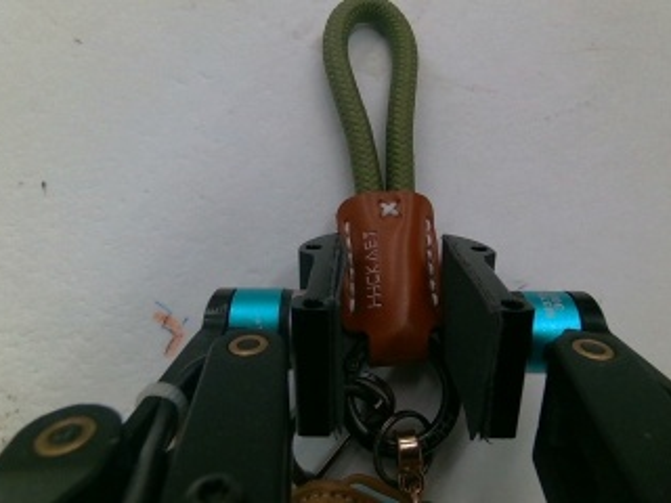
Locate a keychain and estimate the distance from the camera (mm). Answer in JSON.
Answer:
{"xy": [386, 279], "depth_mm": 88}

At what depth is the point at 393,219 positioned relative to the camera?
0.092 m

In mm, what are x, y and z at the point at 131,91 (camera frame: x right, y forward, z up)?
(-58, 130, 46)

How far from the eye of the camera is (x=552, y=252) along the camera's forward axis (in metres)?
0.116

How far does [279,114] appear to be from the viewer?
0.128m

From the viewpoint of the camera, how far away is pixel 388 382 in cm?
10.3

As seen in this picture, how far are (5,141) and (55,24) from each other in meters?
0.041

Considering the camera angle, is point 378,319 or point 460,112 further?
point 460,112

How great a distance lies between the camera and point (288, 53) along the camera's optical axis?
13.5cm

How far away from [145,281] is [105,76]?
0.064m

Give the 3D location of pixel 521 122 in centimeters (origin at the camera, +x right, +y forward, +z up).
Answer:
(5.3, 12.7, 3.7)

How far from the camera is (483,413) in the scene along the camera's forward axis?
0.073 metres

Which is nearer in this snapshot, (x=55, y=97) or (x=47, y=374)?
(x=47, y=374)

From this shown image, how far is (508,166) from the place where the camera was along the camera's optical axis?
12.3 centimetres

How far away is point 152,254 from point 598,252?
114 millimetres

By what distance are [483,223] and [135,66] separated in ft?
0.357

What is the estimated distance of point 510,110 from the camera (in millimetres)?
129

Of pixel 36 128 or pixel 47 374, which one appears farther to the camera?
pixel 36 128
